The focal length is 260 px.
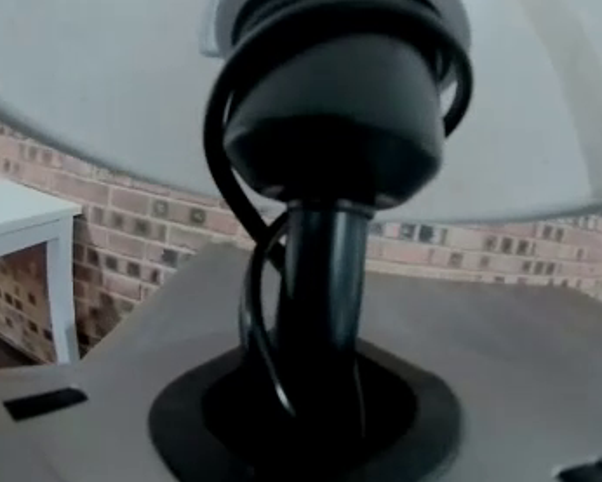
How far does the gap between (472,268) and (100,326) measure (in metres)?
1.103

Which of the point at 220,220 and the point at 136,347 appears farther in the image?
the point at 220,220

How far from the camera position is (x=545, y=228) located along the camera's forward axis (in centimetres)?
66.2

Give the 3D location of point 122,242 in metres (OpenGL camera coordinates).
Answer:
(-0.472, -0.023, -0.634)

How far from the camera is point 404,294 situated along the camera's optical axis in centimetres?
54.2

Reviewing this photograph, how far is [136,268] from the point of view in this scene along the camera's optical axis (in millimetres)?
654

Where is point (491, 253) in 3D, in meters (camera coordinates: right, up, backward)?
(0.549, -0.058, -0.669)

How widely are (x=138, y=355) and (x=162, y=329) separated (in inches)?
2.08

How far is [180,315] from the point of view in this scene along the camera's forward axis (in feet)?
1.104

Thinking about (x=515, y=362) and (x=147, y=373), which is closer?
(x=147, y=373)

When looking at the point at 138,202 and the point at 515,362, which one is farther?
the point at 138,202

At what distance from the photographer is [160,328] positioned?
30.3 centimetres

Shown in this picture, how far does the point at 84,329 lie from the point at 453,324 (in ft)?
3.251

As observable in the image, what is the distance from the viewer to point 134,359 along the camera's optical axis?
0.802 feet

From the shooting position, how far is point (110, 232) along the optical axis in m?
0.626

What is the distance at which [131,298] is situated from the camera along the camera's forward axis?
677mm

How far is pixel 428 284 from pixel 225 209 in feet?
1.736
